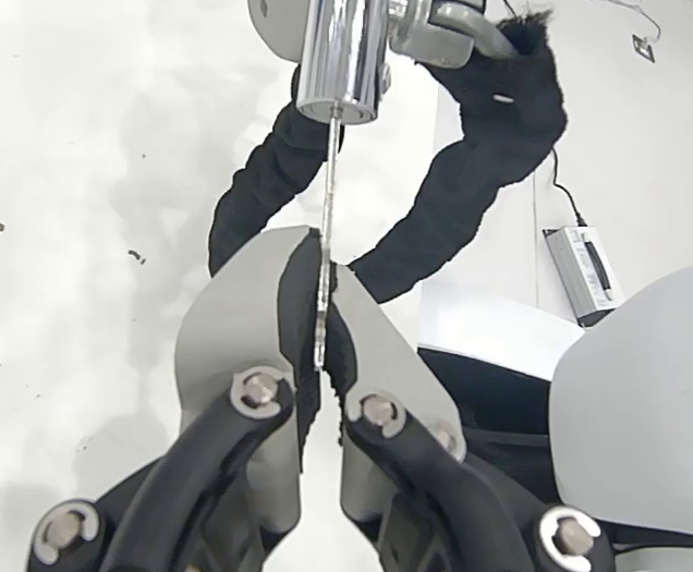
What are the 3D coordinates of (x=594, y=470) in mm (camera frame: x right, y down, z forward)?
(184, 136, 393)

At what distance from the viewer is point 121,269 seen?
1.036 ft

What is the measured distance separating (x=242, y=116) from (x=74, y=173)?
0.447 feet

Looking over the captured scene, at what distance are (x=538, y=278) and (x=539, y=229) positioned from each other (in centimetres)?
16.6

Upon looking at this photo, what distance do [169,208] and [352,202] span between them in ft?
0.479

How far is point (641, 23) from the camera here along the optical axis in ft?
8.003

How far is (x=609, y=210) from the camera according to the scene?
1.721 m

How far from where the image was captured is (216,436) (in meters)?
0.081

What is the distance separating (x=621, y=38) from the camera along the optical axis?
7.467 ft

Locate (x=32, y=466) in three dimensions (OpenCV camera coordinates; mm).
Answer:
(-161, 93, 256)

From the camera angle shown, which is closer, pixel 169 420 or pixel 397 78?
pixel 169 420

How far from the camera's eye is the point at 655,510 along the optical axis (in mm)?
343

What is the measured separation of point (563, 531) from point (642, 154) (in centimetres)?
223.4

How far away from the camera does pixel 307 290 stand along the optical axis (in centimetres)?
12.0

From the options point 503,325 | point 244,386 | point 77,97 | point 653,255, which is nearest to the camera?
point 244,386

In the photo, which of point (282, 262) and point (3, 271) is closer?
point (282, 262)

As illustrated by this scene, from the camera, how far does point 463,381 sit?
2.475ft
